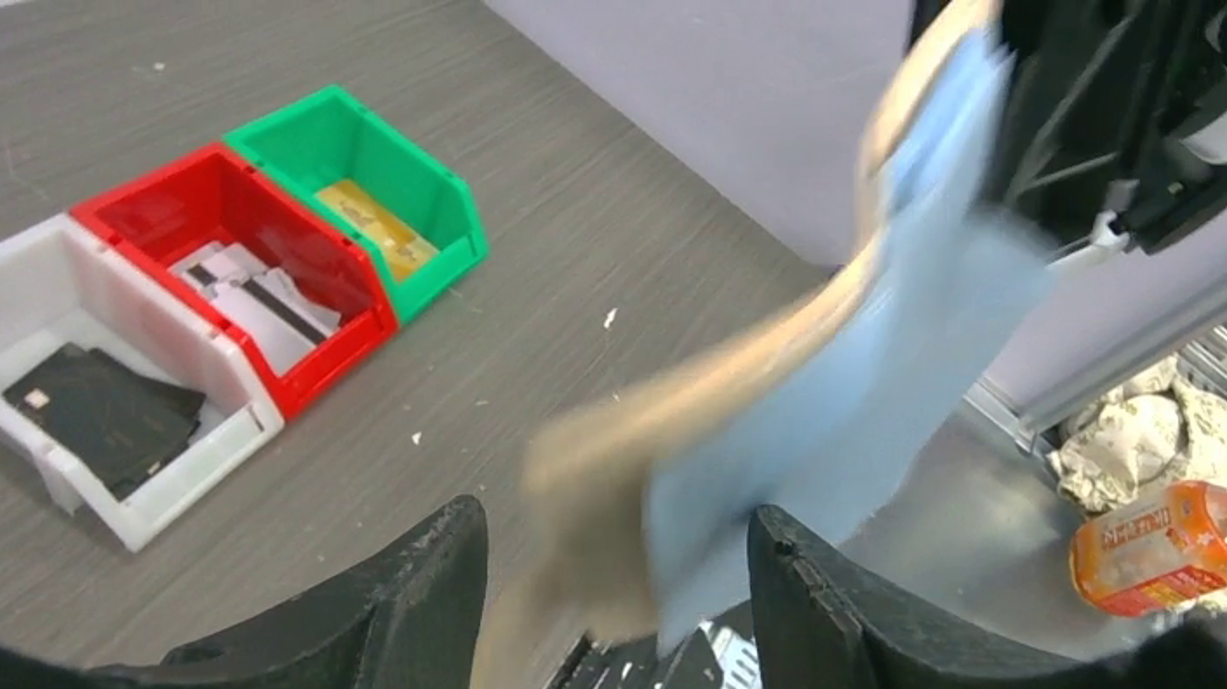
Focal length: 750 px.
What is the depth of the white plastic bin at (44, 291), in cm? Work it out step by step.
Physical size ≈ 12.7 cm
Opposite edges: (19, 448), (148, 278)
Size in pixels = √((148 - 19)² + (448 - 278)²) = 213 px
Depth = focal length × physical size / size in pixels = 750 × 12.7 / 213 = 44.7 cm
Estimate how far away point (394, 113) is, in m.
0.743
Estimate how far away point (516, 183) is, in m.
0.762
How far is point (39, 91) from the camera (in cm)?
59.4
